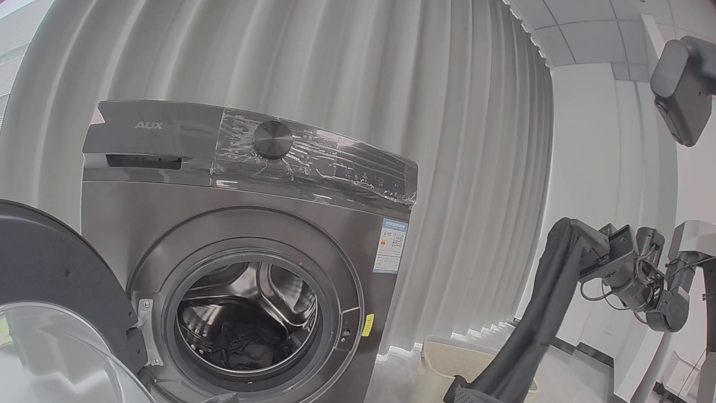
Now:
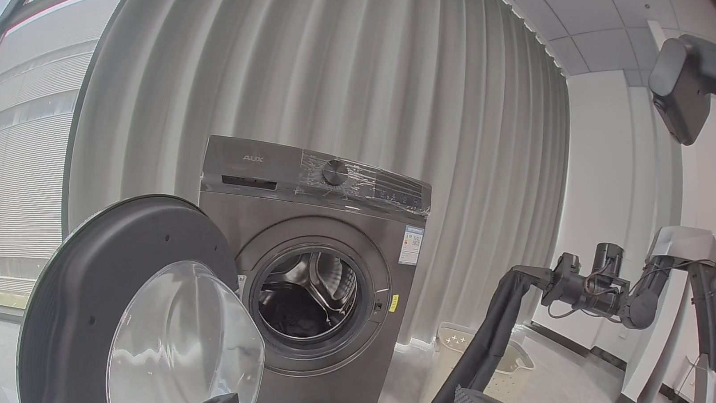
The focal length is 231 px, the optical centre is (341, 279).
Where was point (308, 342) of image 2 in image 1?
[260, 377]
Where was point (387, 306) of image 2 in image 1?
[359, 330]
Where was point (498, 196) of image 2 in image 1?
[483, 187]
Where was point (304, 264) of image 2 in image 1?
[253, 270]
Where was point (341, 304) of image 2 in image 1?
[304, 318]
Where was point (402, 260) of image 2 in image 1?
[378, 267]
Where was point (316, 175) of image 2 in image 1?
[243, 144]
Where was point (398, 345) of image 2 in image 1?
[378, 356]
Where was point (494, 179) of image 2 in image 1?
[480, 168]
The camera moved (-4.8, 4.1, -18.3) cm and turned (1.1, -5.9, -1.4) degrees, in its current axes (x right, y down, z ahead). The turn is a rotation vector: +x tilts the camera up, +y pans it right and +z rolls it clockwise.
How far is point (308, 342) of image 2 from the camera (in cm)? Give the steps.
Match in image 1: (260, 377)
Lens distortion: too large to triangulate
Estimated depth ~ 69.6 cm
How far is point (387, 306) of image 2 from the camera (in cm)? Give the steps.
Match in image 1: (359, 330)
Lens distortion: small
Without the rotation = (359, 330) rotated by (-1.1, 5.9, 1.4) degrees = (382, 336)
Parallax in y = 336 - 306 = 30 px
Pixels from centre = 336 - 279 = 57 px
Depth = (focal length * move down - pixels from centre * move ahead) / parallax = (231 * 4.1 - 57 * (-18.3)) / 30 = (947.1 - (-1043.1)) / 30 = 1990.2 / 30 = 66.3 cm
